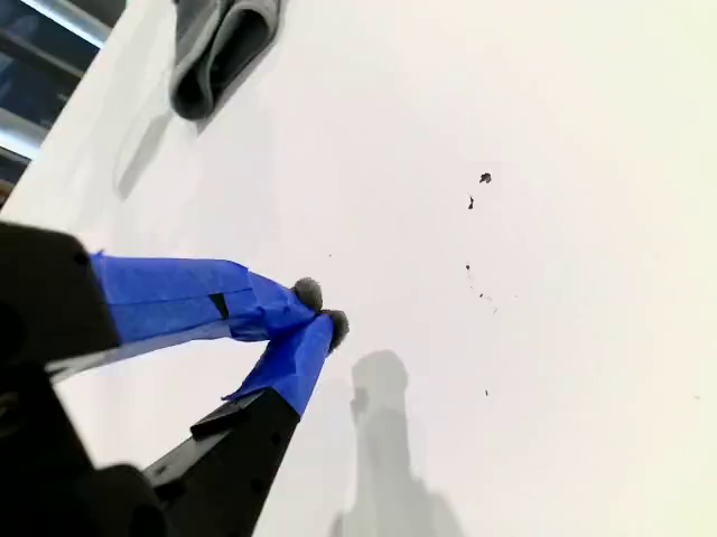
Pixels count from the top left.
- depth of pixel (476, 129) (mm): 167
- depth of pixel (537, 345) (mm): 129
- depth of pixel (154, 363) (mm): 254
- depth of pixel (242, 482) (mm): 84
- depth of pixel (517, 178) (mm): 150
